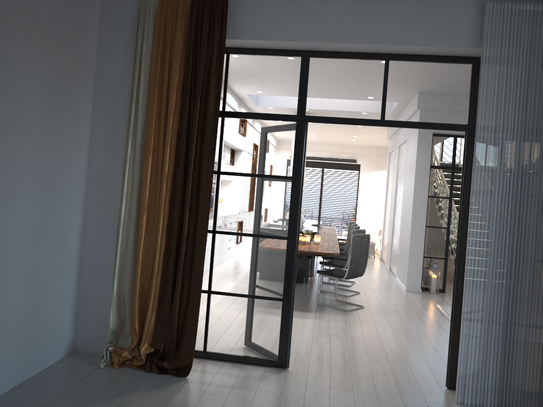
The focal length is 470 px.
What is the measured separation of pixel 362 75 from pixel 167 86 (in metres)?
1.62

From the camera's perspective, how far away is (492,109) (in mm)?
3557

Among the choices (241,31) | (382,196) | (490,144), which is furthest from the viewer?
(382,196)

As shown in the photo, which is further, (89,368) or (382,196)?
(382,196)

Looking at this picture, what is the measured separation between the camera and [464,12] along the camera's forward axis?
11.9ft

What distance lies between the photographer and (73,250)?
12.7 feet

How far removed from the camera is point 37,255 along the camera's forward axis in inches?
134

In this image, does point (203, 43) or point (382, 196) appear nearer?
point (203, 43)

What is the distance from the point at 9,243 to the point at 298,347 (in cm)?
272

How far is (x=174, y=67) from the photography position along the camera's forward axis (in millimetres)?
3811

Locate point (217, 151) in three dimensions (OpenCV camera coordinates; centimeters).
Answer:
(-47, -34, 408)

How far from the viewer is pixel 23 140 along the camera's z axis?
10.3ft

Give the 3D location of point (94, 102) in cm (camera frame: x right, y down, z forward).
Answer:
(-150, -76, 399)

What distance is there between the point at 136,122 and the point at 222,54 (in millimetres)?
911

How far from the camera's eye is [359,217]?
16254 mm

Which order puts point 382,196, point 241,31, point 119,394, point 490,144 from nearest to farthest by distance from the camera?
1. point 119,394
2. point 490,144
3. point 241,31
4. point 382,196

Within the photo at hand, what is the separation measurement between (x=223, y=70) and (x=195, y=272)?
1.74 metres

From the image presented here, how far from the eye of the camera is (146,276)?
3.81 metres

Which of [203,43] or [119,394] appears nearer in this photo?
[119,394]

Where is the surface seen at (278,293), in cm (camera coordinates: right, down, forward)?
(6, 87, 400)

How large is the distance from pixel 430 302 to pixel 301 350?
3.42 metres

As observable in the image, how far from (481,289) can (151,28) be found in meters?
3.34

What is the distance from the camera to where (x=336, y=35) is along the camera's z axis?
374 cm
